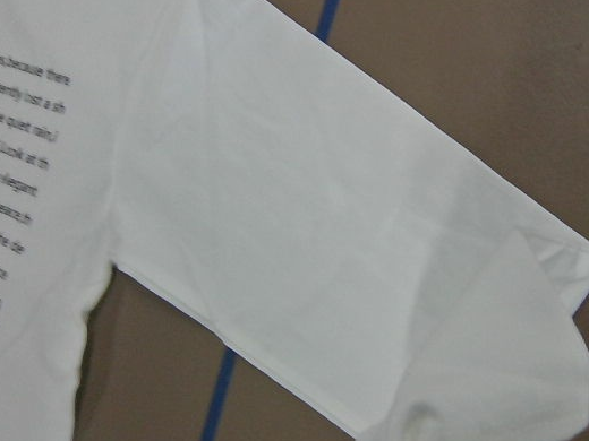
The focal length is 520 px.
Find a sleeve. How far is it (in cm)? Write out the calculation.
Location: (295, 207)
Edge pixels: (259, 367), (438, 129)
Size in the image = √((438 - 259)² + (367 - 129)²) = 298 px
Actual size ≈ 18.4 cm
Depth = focal length × actual size / size in the image = 520 × 18.4 / 298 = 32.1 cm
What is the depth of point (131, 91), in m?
0.38
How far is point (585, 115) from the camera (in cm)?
28.3
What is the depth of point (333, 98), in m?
0.33
